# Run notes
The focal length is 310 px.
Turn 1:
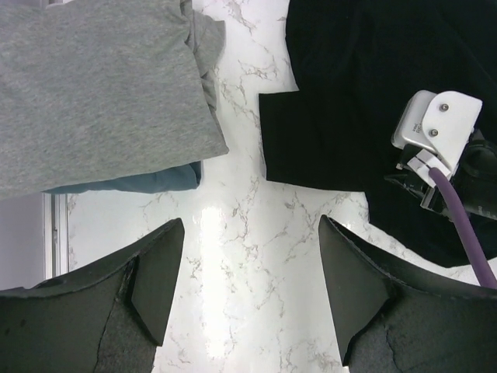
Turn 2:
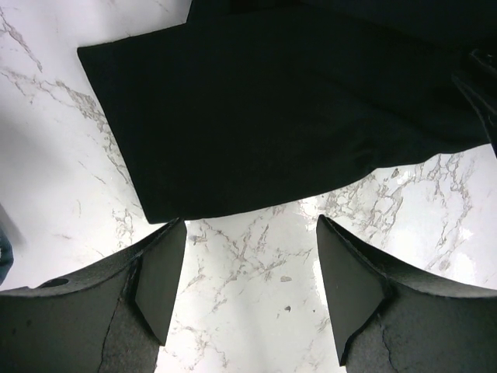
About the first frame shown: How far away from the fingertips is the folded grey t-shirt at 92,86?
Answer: 9.1 inches
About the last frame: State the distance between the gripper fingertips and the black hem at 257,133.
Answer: 3.1 inches
